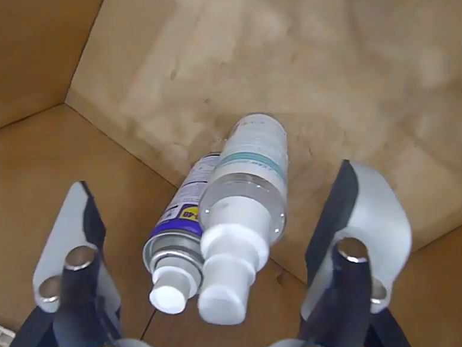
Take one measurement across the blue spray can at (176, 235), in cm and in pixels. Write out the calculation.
Actual size ≈ 7.8 cm
Opposite edges: (165, 313), (184, 181)
Size in the image = √((184 − 165)² + (313 − 181)²) = 133 px
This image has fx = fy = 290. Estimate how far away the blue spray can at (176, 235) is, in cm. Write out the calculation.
Distance = focal length × actual size / size in the image = 290 × 7.8 / 133 = 17.0 cm
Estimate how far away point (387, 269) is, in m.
0.08
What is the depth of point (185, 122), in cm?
21.9
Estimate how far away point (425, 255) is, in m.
0.22
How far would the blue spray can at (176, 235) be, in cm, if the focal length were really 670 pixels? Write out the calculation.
Distance = focal length × actual size / size in the image = 670 × 7.8 / 133 = 39.3 cm
